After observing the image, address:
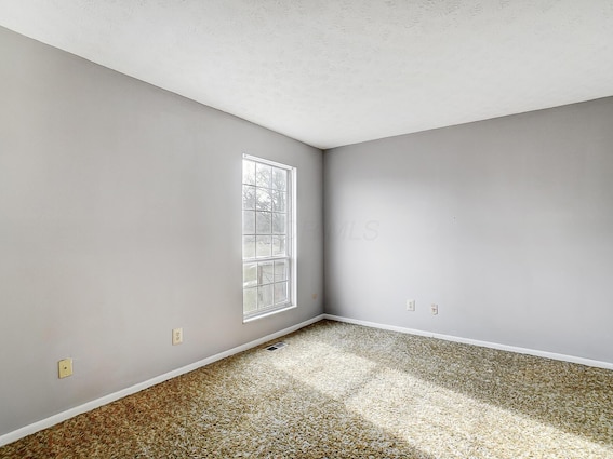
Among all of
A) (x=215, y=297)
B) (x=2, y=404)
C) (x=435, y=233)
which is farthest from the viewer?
(x=435, y=233)

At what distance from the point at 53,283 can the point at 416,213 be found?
3589 millimetres

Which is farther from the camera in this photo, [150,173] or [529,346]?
[529,346]

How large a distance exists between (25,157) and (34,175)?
118 millimetres

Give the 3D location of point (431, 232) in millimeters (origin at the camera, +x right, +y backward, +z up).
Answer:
(1501, -3979, -38)

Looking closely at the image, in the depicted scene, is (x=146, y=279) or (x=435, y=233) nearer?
(x=146, y=279)

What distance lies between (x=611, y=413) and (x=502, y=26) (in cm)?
266

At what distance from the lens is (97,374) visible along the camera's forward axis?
242 cm

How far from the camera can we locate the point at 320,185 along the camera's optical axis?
4853mm

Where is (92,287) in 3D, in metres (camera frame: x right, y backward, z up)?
(-1.53, -2.41, -0.42)

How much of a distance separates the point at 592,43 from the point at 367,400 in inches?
114

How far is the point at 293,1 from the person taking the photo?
70.7 inches

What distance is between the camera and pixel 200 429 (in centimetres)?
214

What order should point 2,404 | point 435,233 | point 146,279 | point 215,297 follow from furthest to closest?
point 435,233 > point 215,297 > point 146,279 > point 2,404

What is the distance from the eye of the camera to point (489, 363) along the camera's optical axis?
3166mm

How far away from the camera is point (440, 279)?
3919 millimetres

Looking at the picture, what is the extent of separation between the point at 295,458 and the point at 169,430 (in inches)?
33.6

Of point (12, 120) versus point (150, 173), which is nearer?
point (12, 120)

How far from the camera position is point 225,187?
3.43m

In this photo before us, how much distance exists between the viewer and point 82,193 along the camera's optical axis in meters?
2.37

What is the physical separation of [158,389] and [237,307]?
1075mm

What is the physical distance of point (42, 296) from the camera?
2.17 meters

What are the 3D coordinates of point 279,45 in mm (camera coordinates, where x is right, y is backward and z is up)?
(-178, -2215, 1217)
